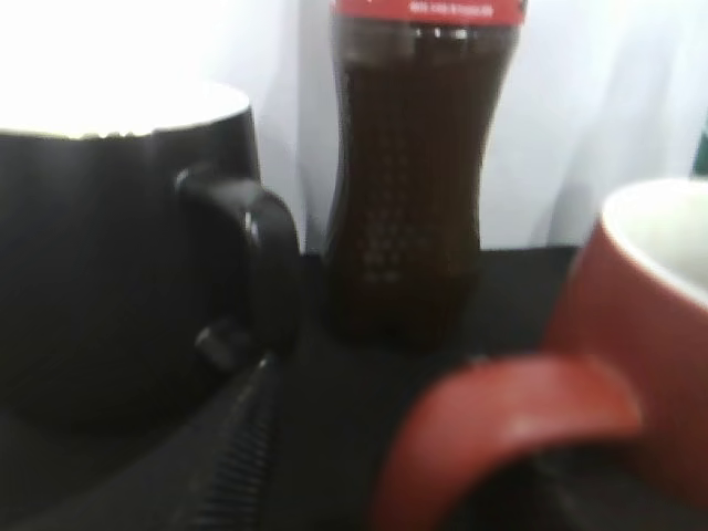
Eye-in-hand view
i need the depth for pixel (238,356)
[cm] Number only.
14.3
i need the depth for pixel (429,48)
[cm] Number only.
15.2
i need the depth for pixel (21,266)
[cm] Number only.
13.2
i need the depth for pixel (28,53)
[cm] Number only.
20.7
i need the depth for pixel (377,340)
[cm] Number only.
19.6
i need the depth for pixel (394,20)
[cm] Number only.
15.0
